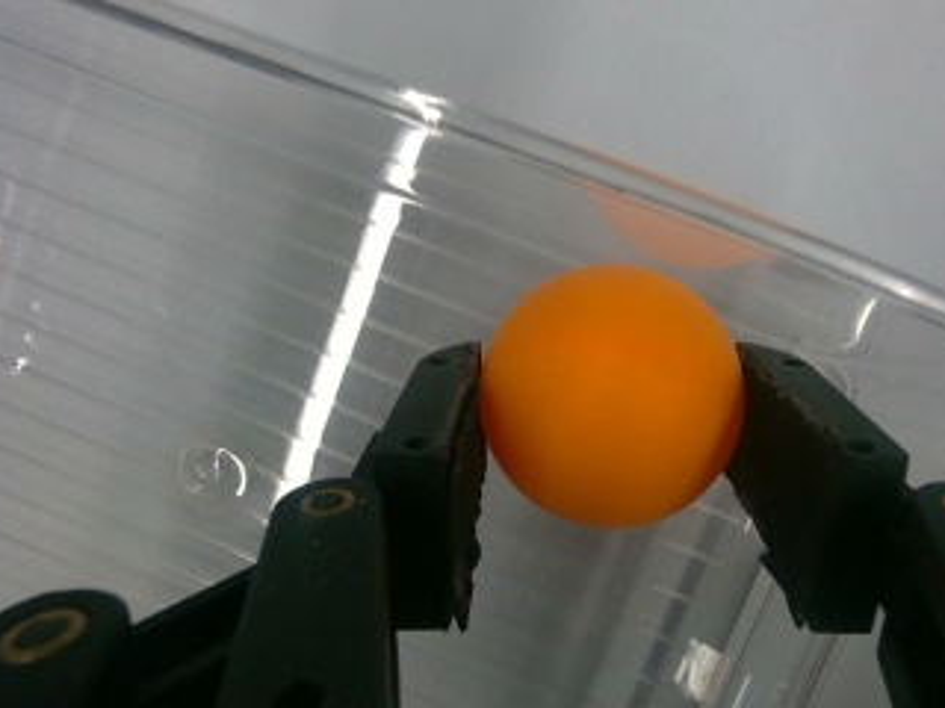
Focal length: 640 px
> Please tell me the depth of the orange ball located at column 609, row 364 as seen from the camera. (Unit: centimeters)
Approx. 7.7 cm.
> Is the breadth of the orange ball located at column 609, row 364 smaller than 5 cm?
Yes.
